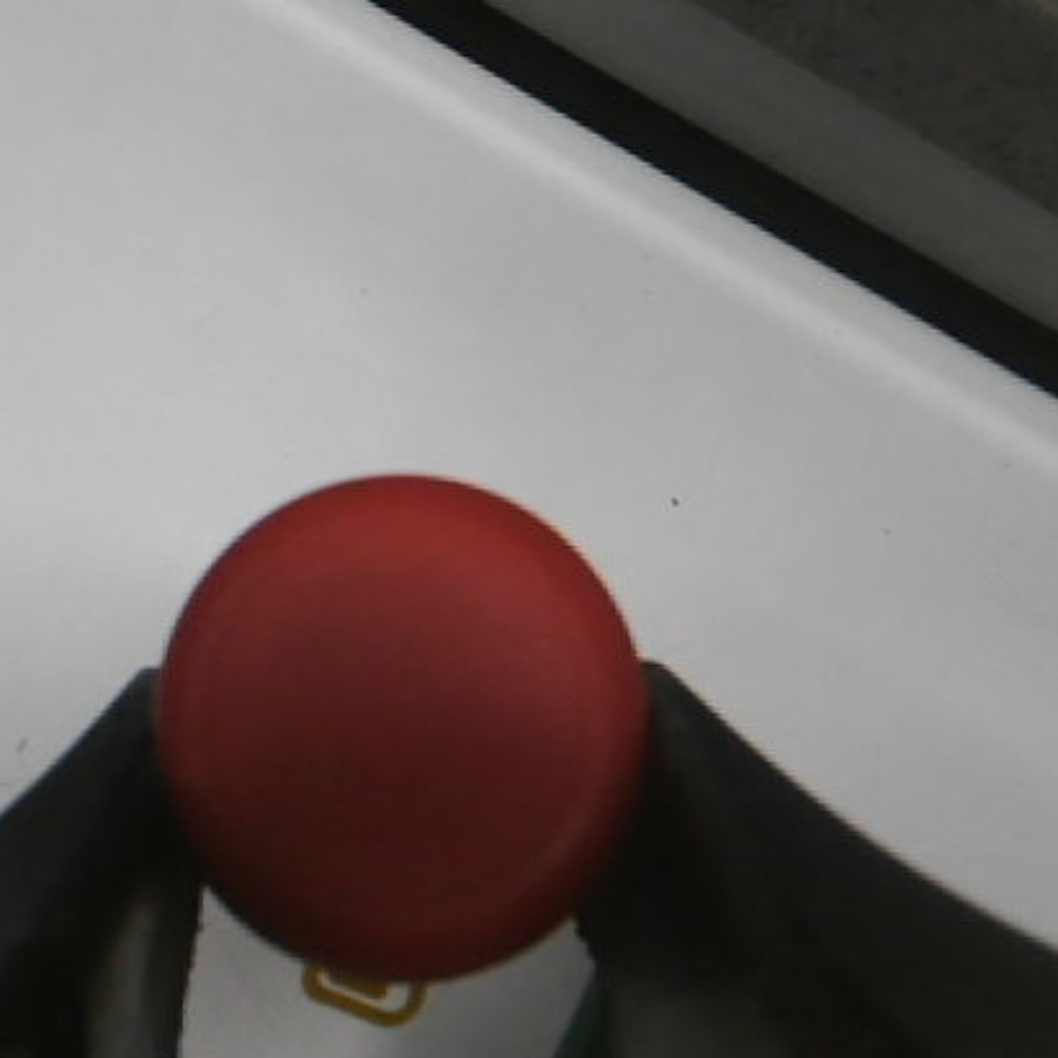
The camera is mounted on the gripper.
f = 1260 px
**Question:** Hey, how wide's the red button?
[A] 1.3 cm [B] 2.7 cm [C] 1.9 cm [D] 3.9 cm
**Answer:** D

